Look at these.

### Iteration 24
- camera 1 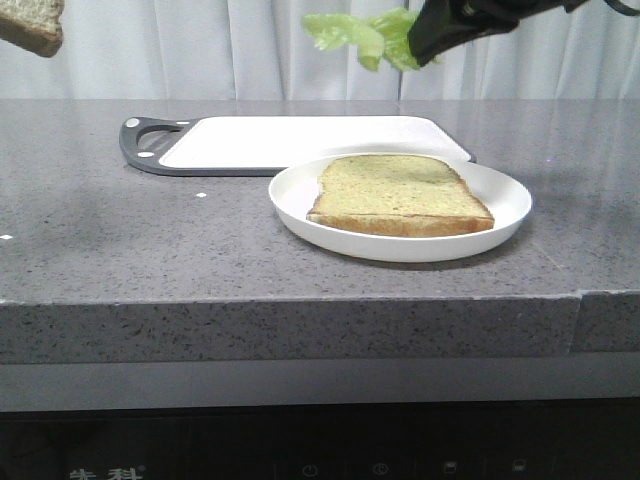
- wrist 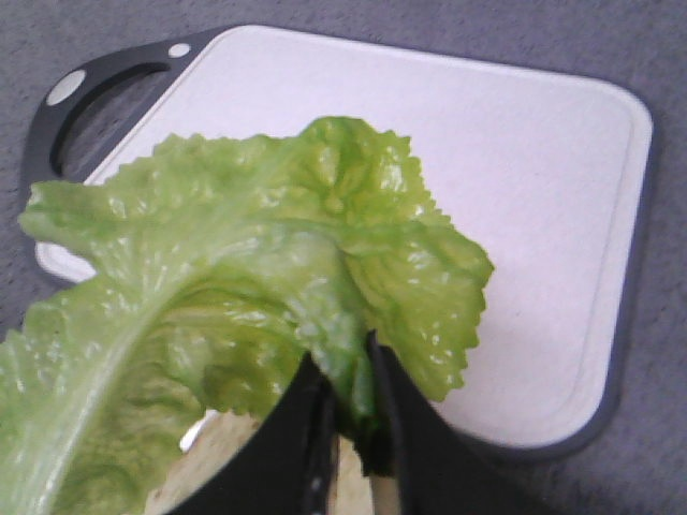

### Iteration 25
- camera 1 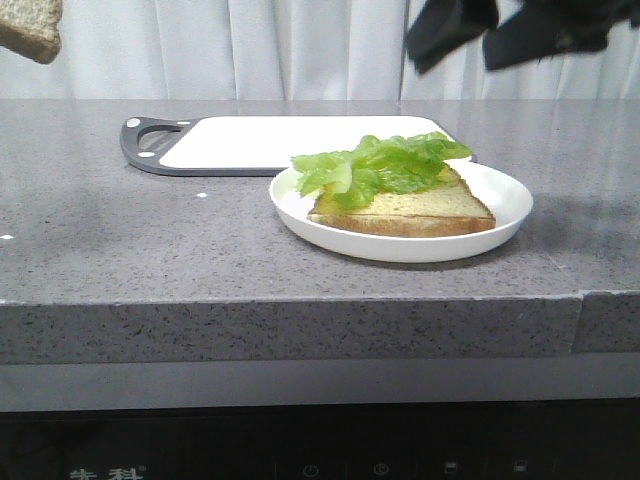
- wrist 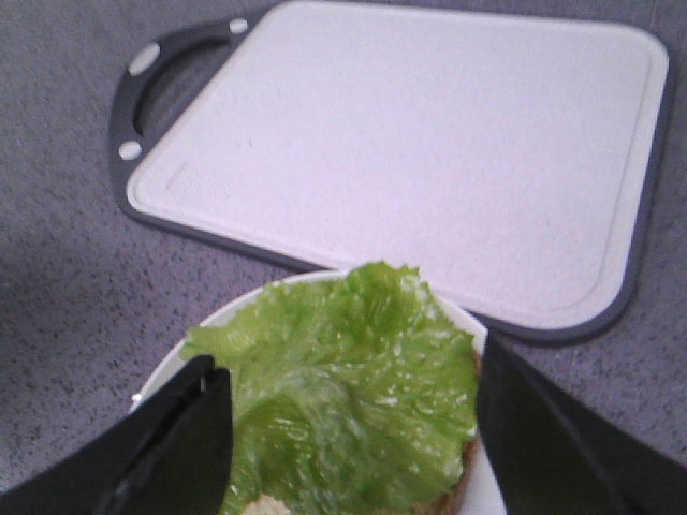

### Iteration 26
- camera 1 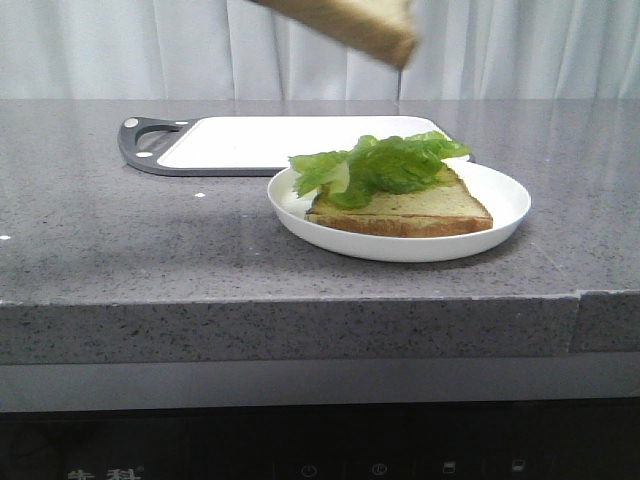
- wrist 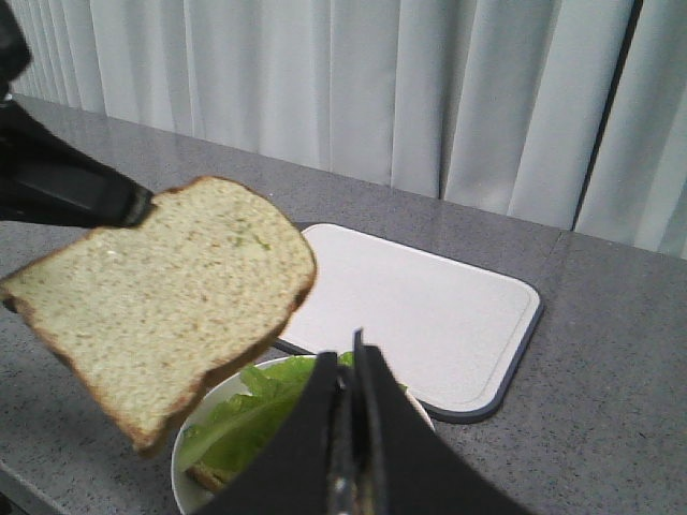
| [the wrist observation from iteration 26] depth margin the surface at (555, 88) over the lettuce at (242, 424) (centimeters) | 32.0 |
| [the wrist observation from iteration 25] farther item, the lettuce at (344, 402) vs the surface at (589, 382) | surface at (589, 382) |
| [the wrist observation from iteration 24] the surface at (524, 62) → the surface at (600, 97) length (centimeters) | 5.9 |
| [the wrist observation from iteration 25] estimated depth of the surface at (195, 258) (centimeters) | 31.8 |
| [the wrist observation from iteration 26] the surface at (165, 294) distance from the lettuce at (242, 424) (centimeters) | 13.9 |
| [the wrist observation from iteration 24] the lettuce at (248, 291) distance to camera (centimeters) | 12.3 |
